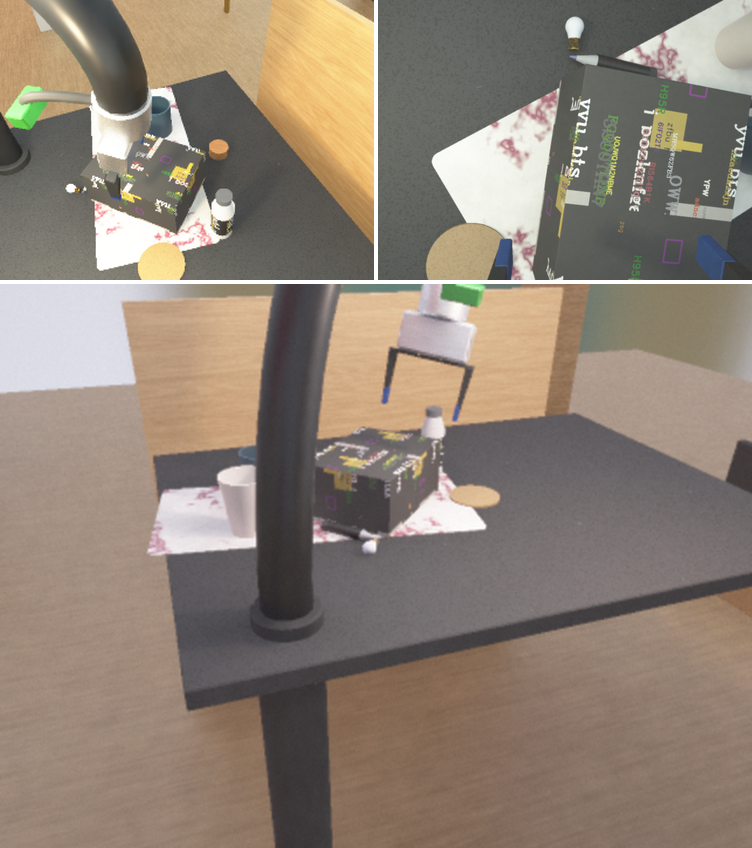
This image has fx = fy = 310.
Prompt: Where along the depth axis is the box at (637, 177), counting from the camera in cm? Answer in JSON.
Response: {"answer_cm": 26.0}

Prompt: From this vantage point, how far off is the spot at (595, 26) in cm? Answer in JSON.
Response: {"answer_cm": 34.5}

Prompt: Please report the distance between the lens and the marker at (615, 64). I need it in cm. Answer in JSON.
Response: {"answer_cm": 33.3}

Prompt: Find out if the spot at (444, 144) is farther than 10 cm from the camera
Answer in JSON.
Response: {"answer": true}

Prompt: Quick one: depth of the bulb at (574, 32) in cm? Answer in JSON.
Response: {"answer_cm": 32.3}

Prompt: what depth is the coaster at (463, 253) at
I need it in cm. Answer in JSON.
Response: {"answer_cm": 31.8}

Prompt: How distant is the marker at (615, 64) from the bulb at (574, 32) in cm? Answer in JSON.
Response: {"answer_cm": 5.5}

